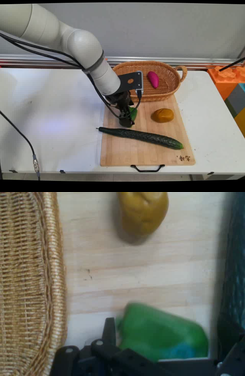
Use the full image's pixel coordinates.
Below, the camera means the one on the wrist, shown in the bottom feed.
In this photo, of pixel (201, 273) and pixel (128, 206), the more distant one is pixel (201, 273).
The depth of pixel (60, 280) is 25 cm.
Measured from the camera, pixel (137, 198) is 21 cm away.
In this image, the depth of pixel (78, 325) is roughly 27 cm.
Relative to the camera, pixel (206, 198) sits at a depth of 27 cm.
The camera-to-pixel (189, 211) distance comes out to 27 cm.
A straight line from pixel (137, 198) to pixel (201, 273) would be 11 cm long.
